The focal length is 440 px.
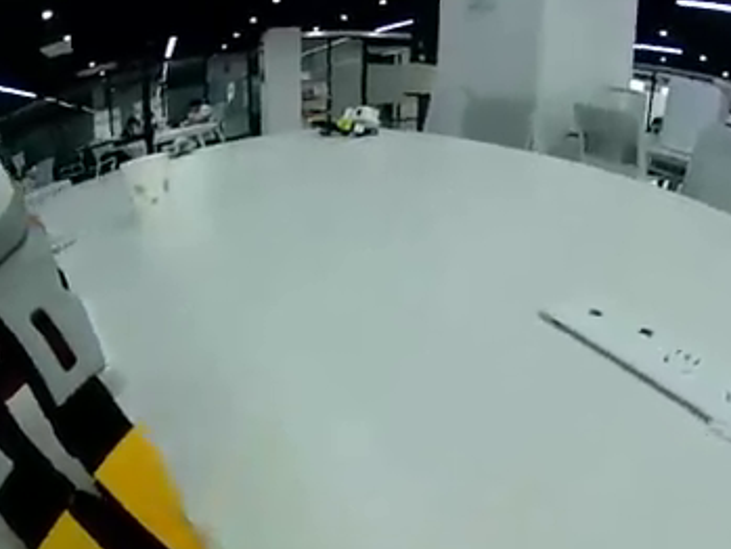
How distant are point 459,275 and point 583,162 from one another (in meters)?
2.327

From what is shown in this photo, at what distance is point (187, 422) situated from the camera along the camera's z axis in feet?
0.609

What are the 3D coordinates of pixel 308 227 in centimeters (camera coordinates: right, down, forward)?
(-5.7, -4.8, 43.8)

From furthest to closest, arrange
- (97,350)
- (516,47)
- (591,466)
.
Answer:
(516,47) → (591,466) → (97,350)

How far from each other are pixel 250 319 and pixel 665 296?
29.5 centimetres

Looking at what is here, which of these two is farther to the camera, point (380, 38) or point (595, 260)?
point (380, 38)

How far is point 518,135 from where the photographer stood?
8.200ft

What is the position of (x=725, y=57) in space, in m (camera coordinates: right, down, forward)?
(4.409, -3.250, 3.878)

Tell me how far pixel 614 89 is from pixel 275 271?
8.018 ft

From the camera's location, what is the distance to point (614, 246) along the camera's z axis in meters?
0.375

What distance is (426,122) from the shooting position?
320.8cm

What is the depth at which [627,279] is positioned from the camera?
304mm

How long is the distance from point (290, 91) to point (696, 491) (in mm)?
7062

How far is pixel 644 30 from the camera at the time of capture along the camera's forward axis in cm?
433.5

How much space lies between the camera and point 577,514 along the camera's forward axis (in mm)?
123

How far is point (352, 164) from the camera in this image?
2.618 ft

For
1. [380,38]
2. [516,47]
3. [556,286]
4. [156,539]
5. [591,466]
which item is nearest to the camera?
[156,539]

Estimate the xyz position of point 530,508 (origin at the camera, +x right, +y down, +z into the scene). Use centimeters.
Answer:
(5.6, 8.0, 12.9)

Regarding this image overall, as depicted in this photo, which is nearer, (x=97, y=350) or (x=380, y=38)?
(x=97, y=350)

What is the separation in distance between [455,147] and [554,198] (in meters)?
0.509

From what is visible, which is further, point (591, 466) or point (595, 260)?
point (595, 260)

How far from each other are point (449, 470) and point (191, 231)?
412 mm

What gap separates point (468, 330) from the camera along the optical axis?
0.244 m
